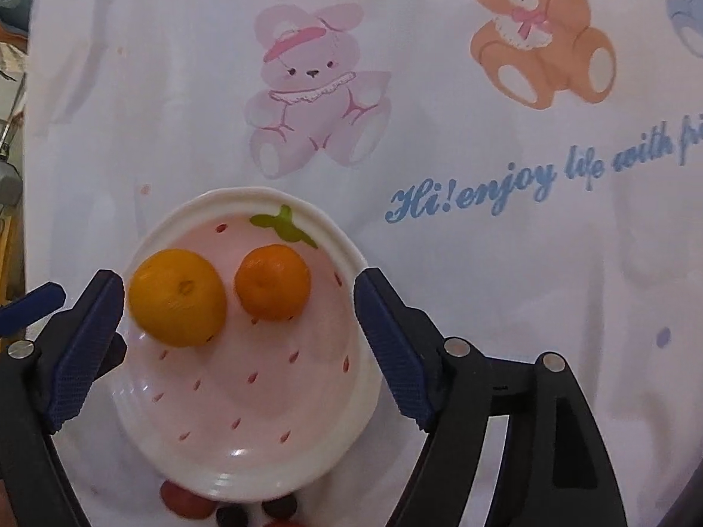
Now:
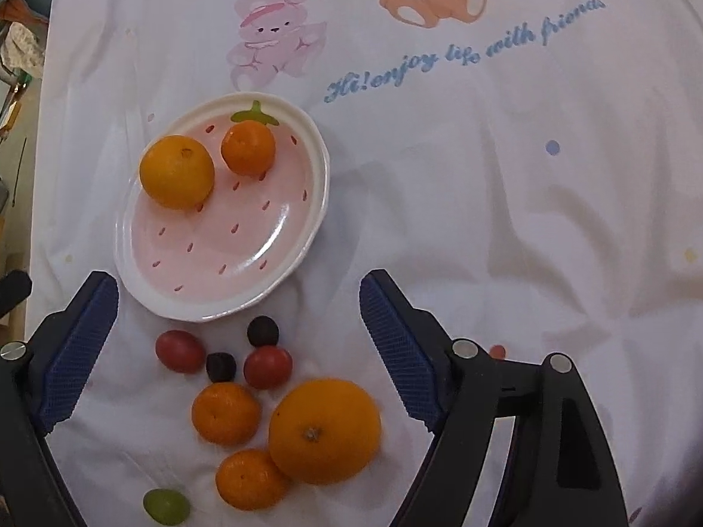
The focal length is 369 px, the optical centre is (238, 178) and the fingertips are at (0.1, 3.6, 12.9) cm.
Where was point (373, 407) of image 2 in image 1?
out of view
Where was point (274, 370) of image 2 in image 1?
out of view
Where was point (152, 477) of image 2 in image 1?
out of view
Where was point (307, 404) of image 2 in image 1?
out of view
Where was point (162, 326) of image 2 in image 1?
[164, 477]
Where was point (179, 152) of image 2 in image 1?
[177, 287]
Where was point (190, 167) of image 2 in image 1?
[191, 306]
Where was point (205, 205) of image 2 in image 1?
[216, 337]
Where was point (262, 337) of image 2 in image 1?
[278, 510]
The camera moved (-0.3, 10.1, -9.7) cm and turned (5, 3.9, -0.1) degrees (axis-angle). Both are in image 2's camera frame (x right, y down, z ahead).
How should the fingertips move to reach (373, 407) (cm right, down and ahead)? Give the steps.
Same point in image 1: out of view, so can't triangulate
Depth ≈ 15.8 cm
Right of the camera ≈ 7.2 cm
Down from the camera ≈ 12.2 cm
From the fingertips = (right, down, depth) − fingertips = (7.2, 12.2, 15.8) − (0.1, 3.6, 12.9) = (7.1, 8.6, 2.9) cm
Between the fingers? no
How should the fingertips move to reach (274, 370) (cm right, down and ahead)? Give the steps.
Same point in image 1: out of view, so can't triangulate
Depth ≈ 20.5 cm
Right of the camera ≈ 2.2 cm
Down from the camera ≈ 11.9 cm
From the fingertips = (right, down, depth) − fingertips = (2.2, 11.9, 20.5) − (0.1, 3.6, 12.9) = (2.1, 8.3, 7.6) cm
Between the fingers? no
